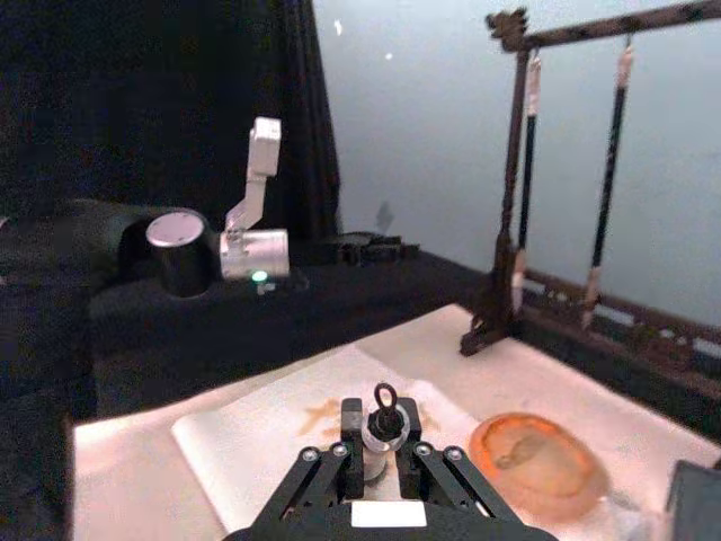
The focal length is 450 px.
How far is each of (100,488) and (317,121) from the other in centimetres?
91.6

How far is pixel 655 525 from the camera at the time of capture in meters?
0.321

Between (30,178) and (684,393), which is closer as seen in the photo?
(684,393)

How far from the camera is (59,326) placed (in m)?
0.853

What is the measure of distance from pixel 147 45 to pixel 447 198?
0.671 metres

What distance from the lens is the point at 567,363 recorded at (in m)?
0.512

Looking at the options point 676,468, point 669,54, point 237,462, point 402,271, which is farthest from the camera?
point 402,271

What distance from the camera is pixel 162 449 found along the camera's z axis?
42.6cm

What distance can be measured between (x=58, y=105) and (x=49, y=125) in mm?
41

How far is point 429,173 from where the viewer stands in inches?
33.50

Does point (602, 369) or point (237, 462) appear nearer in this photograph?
point (237, 462)

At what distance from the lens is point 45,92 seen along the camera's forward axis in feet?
2.630

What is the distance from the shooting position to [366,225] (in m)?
1.090

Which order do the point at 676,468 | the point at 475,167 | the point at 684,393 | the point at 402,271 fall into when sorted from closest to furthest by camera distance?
the point at 676,468
the point at 684,393
the point at 475,167
the point at 402,271

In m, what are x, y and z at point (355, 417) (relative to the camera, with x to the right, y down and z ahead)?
(-0.001, 0.049, 0.149)

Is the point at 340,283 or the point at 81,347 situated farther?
the point at 81,347

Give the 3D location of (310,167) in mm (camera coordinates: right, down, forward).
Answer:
(-120, -262, 1119)

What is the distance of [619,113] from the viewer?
37.2 cm

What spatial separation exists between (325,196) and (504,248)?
2.337 ft

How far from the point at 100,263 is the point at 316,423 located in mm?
283

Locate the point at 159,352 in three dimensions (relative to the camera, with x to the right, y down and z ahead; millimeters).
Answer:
(-270, 110, 599)

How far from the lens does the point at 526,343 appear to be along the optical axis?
558 millimetres

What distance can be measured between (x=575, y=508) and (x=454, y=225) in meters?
0.567
